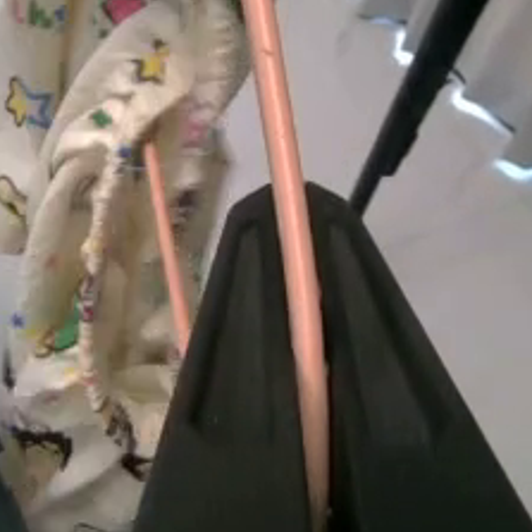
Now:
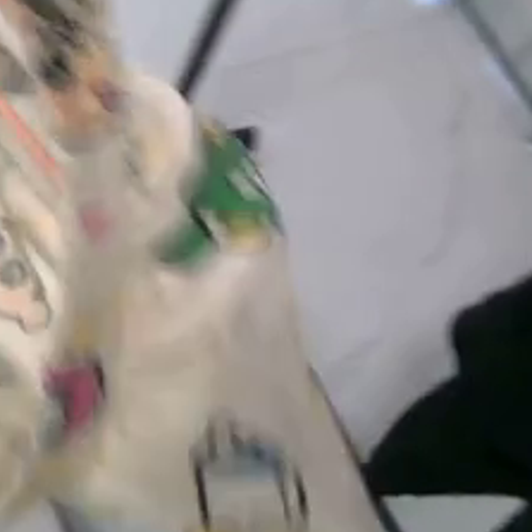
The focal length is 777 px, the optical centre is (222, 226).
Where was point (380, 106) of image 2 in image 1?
[495, 283]
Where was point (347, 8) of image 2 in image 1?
[448, 195]
